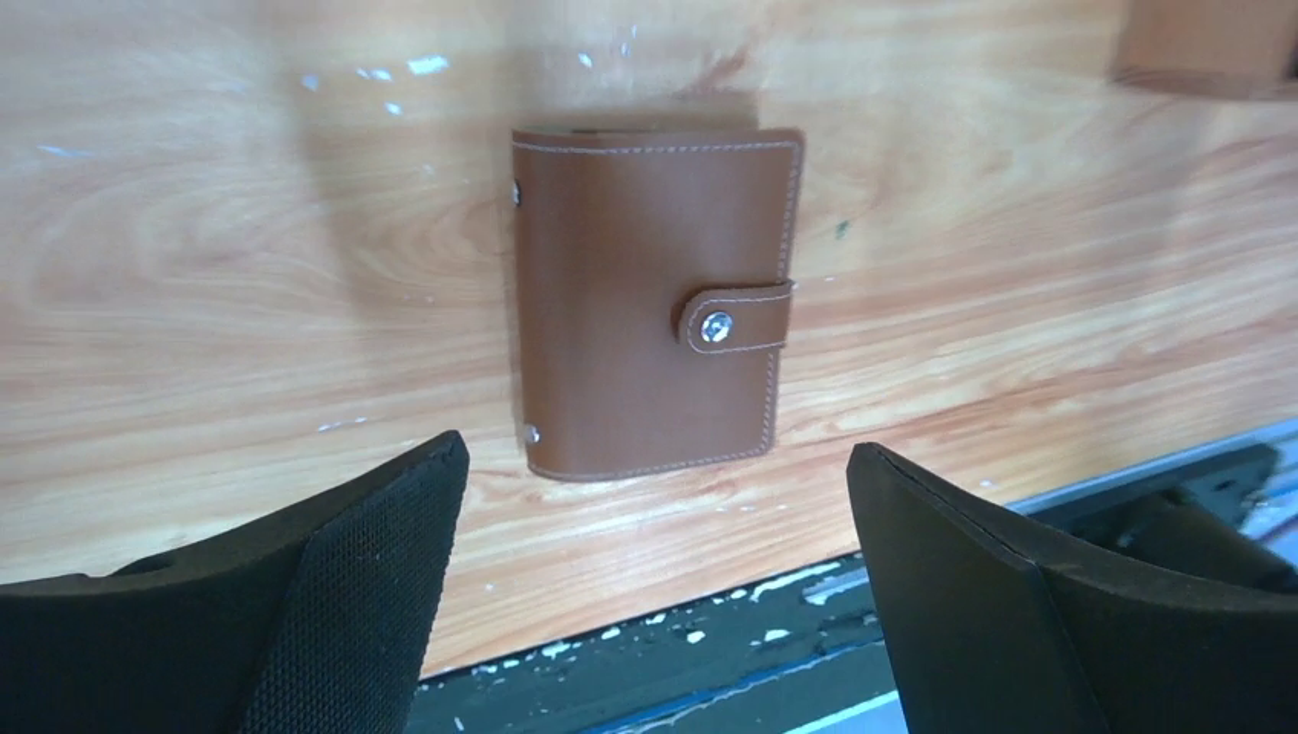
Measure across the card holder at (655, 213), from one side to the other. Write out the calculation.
Actual span ≈ 7.9 cm
Edge pixels: (518, 305), (789, 305)
Apparent span = 789 − 518 = 271 px
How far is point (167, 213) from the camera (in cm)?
15.3
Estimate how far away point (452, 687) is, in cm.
25.8
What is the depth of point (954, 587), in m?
0.097
